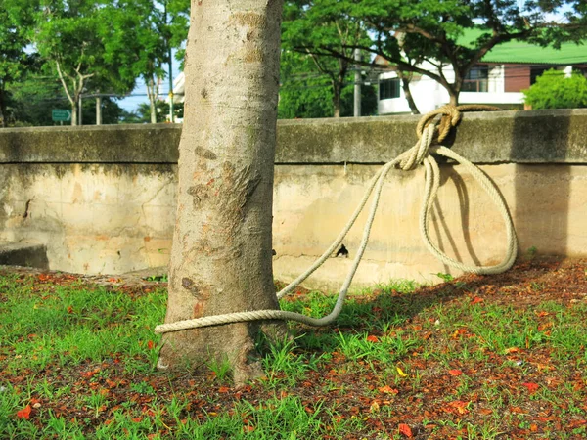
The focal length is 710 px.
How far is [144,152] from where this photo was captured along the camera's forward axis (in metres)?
6.53

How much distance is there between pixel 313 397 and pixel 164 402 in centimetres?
66

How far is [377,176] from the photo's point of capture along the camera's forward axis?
520 cm

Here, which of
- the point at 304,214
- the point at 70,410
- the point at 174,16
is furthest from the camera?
the point at 174,16

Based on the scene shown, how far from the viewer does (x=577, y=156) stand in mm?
4875

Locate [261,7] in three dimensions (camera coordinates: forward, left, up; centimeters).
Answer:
(337, 15, 101)

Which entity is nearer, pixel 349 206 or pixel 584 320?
pixel 584 320

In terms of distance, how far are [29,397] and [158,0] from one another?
28.1 m

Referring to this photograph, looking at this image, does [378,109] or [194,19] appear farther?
[378,109]

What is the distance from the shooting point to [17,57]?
112 ft

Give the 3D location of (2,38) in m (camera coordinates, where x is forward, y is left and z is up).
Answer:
(32.62, 13.33, 8.31)

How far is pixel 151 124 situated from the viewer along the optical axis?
258 inches

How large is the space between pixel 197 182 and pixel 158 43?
27438 millimetres

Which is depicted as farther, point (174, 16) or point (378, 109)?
point (378, 109)

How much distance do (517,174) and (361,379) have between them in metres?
2.42

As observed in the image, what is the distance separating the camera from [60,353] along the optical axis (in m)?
3.73

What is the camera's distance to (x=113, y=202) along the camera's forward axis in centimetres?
686

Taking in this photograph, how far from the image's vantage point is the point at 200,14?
11.4 ft

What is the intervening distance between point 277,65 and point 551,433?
205 cm

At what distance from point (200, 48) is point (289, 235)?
2.84 meters

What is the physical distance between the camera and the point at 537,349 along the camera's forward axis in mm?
3625

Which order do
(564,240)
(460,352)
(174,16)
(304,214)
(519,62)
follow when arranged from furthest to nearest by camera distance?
(519,62)
(174,16)
(304,214)
(564,240)
(460,352)

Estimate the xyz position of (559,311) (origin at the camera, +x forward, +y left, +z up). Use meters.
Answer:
(4.06, -1.51, -0.52)
